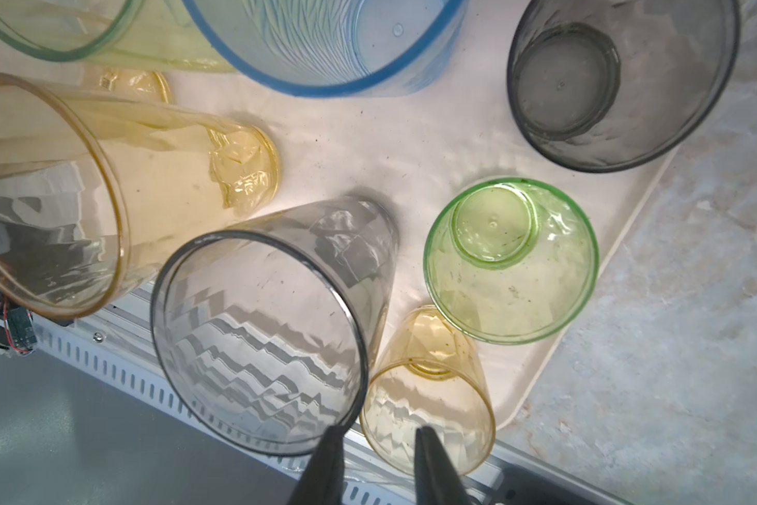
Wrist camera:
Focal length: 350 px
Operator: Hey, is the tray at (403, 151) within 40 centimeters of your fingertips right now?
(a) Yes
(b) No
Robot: a
